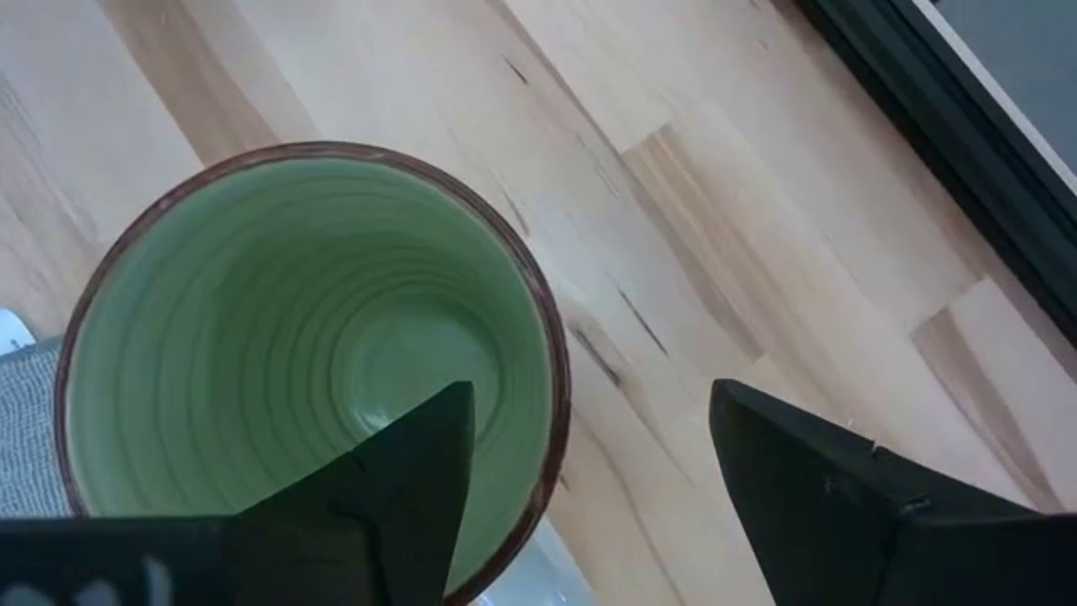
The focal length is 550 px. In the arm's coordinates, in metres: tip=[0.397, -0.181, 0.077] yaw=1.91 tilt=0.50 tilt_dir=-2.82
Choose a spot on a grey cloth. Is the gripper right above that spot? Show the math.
Grey cloth: at (31, 485)
Where the gripper would land: (567, 392)
Error right in the picture ≈ -0.174 m
Error up in the picture ≈ -0.031 m
Picture right, in the arm's axes = (cos(yaw), sin(yaw)) = (cos(1.91), sin(1.91)) = (-0.333, 0.943)
Picture up, in the arm's axes = (-sin(yaw), cos(yaw)) = (-0.943, -0.333)
Move = error right × picture right + error up × picture up = -0.174 × (-0.333, 0.943) + (-0.031) × (-0.943, -0.333) = (0.087, -0.154) m
Target = tip + move = (0.397, -0.181) + (0.087, -0.154) = (0.484, -0.335) m
Distance to move = √(0.087² + (-0.154)²) = 0.177 m
Lined up (within 0.02 m)? 0.177 ≥ 0.02, so no
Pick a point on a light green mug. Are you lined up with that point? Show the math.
Light green mug: at (320, 285)
Where the gripper would land: (567, 392)
Error right in the picture ≈ -0.069 m
Error up in the picture ≈ 0.029 m
Picture right, in the arm's axes = (cos(yaw), sin(yaw)) = (cos(1.91), sin(1.91)) = (-0.333, 0.943)
Picture up, in the arm's axes = (-sin(yaw), cos(yaw)) = (-0.943, -0.333)
Move = error right × picture right + error up × picture up = -0.069 × (-0.333, 0.943) + 0.029 × (-0.943, -0.333) = (-0.004, -0.075) m
Target = tip + move = (0.397, -0.181) + (-0.004, -0.075) = (0.393, -0.256) m
Distance to move = √((-0.004)² + (-0.075)²) = 0.075 m
Lined up (within 0.02 m)? 0.075 ≥ 0.02, so no
